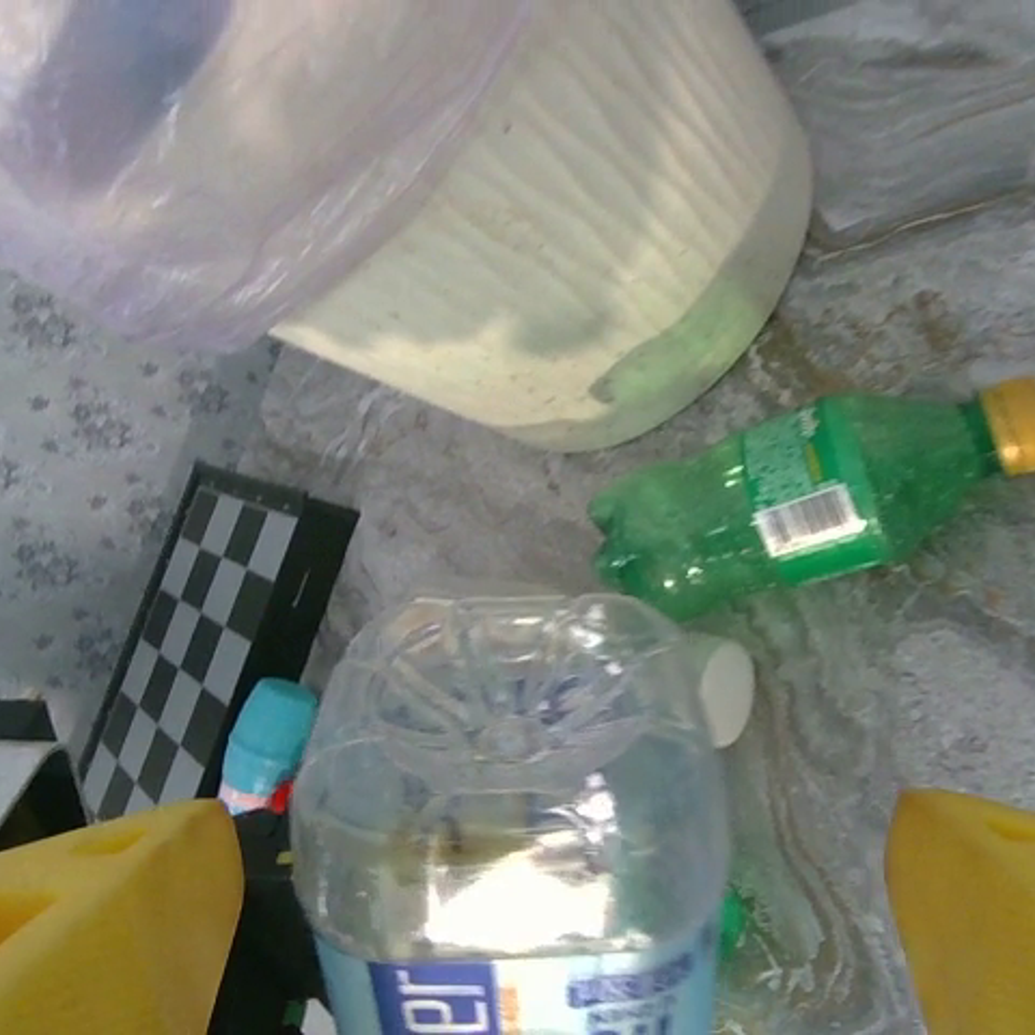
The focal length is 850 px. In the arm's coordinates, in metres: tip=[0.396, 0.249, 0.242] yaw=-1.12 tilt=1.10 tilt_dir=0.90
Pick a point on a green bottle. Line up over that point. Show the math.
Green bottle: at (826, 490)
Where the gripper would land: (654, 849)
Gap right in the image ≈ -0.023 m (measured in the arm's xy plane; from this camera angle, the point appears right of the landing spot)
Gap up in the image ≈ 0.122 m
Image right, in the arm's axes = (cos(yaw), sin(yaw)) = (cos(-1.12), sin(-1.12)) = (0.436, -0.900)
Image up, in the arm's axes = (-sin(yaw), cos(yaw)) = (0.900, 0.436)
Move = gap right * image right + gap up * image up = -0.023 * (0.436, -0.900) + 0.122 * (0.900, 0.436) = (0.100, 0.074) m
Goal = tip + move = (0.396, 0.249) + (0.100, 0.074) = (0.496, 0.323) m
Length of the move = sqrt(0.100^2 + 0.074^2) = 0.124 m
Lined up before the move (within 0.02 m)? 0.124 >= 0.02, so no
